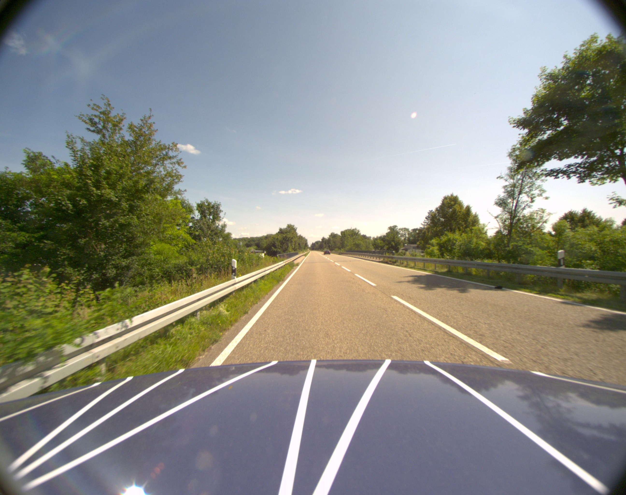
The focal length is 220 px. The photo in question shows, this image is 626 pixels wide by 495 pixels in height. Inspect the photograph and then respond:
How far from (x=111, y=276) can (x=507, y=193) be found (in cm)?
2698

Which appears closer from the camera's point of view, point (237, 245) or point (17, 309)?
point (17, 309)

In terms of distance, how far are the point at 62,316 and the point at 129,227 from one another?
3.63 meters

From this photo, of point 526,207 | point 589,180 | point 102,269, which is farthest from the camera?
point 526,207

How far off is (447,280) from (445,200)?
2647 cm

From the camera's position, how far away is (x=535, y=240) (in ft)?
64.1

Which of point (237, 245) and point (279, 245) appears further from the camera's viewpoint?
point (279, 245)

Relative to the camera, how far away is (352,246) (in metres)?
65.3

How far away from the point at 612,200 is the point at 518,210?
7.62m

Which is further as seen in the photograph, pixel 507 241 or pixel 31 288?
pixel 507 241

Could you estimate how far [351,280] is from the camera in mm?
11650

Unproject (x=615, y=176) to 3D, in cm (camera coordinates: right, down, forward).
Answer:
(1219, -298, 890)

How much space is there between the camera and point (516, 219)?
17.4m

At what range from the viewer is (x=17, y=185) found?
13210 millimetres

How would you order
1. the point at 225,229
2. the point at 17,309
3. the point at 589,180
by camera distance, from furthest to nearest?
the point at 225,229
the point at 589,180
the point at 17,309

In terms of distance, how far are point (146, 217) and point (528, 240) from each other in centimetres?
2524

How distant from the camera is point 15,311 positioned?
4336 millimetres

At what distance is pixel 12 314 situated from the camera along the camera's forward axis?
159 inches

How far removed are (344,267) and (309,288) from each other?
979 cm

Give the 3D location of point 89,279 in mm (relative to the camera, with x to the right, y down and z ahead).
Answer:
(-7795, 1018, 7630)

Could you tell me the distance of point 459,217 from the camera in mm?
30193

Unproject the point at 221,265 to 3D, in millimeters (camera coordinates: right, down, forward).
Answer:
(-5129, 883, 12114)

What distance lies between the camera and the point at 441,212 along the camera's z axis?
107 feet
